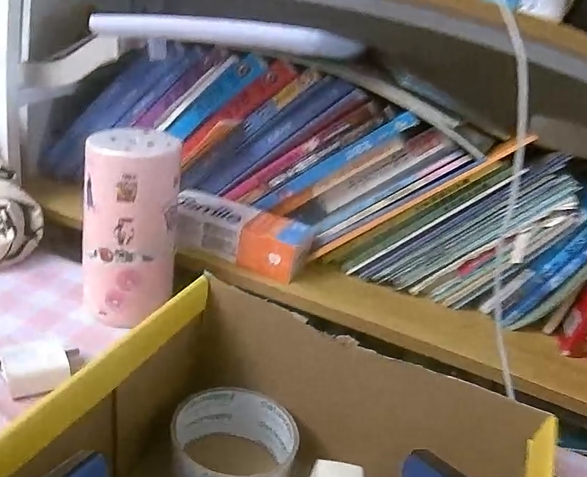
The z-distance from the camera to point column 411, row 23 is 49cm.
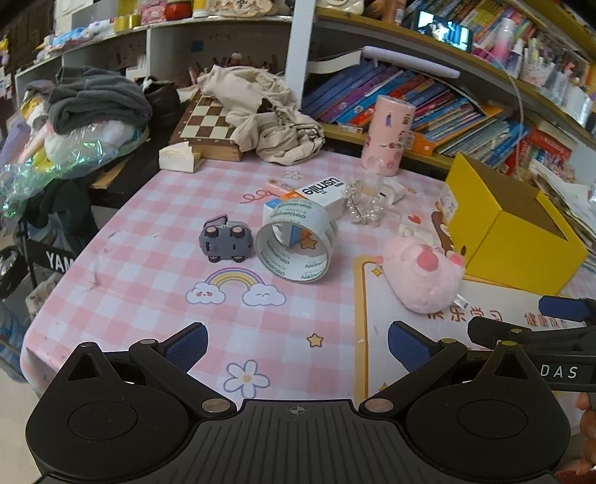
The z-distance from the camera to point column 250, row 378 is 23cm.
